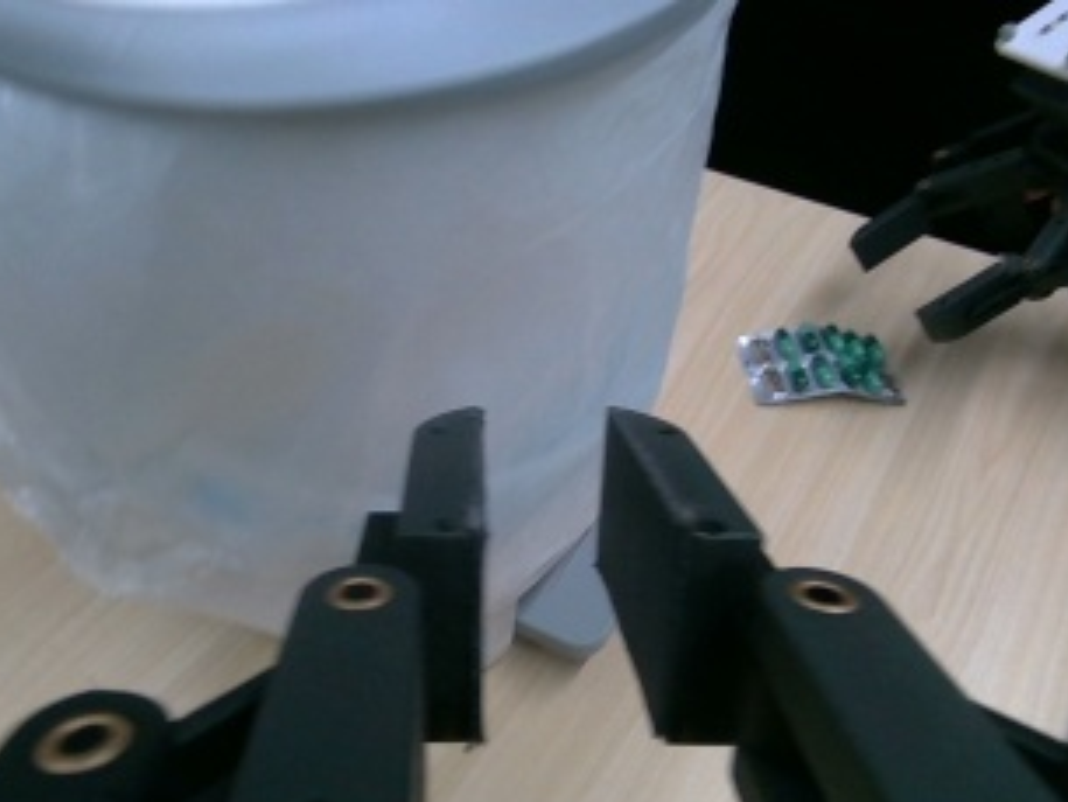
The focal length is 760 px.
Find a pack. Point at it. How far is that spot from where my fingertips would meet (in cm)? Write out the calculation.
Where the fingertips would meet: at (541, 471), depth ≈ 11.4 cm
Pack: at (824, 369), depth ≈ 41.2 cm
Ahead = object depth - fingertip depth = 41.2 - 11.4 = 29.8 cm
Right of the fingertips ≈ 17.9 cm
Down from the fingertips ≈ -3.5 cm
Distance = √(ahead² + right² + down²) = √(29.8² + 17.9² + (-3.5)²) = 34.9 cm
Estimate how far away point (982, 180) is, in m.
0.376
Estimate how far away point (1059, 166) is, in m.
0.342
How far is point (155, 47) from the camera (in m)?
0.128
